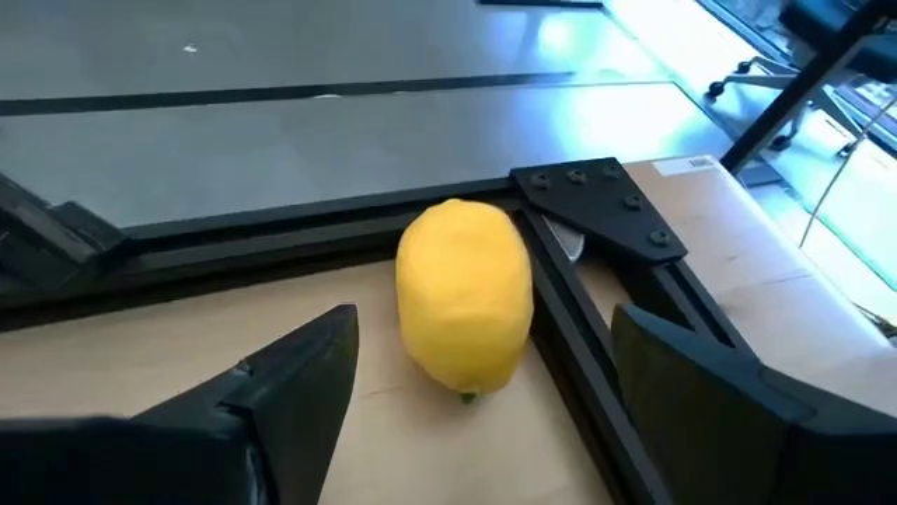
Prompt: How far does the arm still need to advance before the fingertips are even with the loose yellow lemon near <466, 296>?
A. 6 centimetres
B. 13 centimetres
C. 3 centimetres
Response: C. 3 centimetres

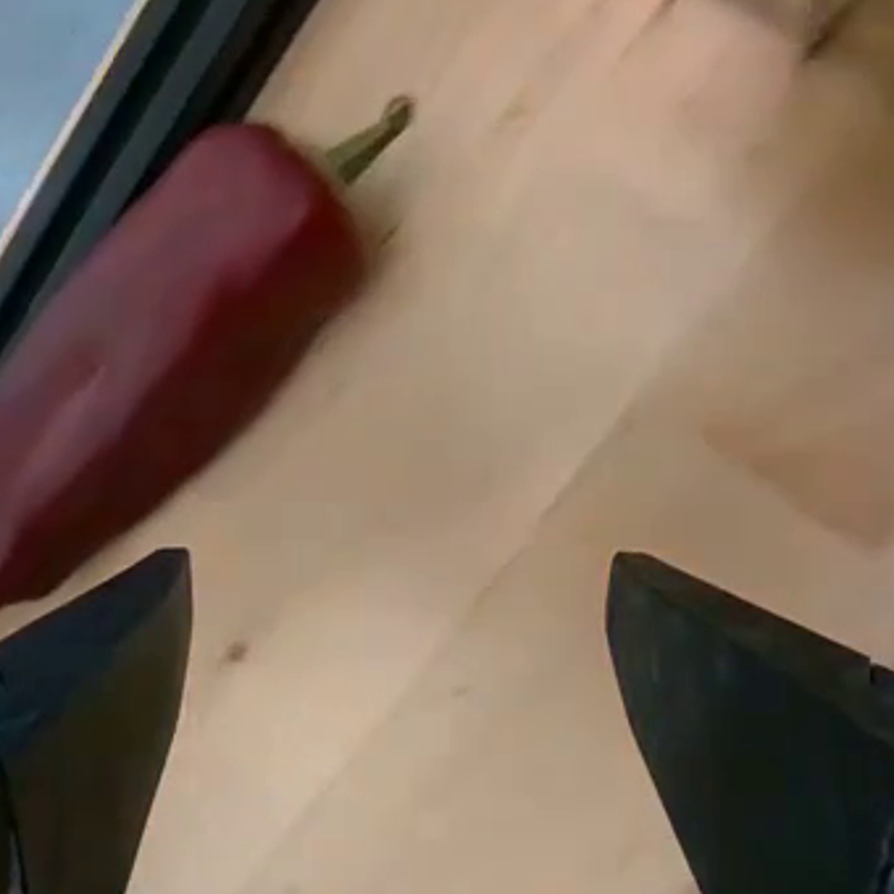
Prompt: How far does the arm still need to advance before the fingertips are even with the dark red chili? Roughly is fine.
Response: 5 centimetres

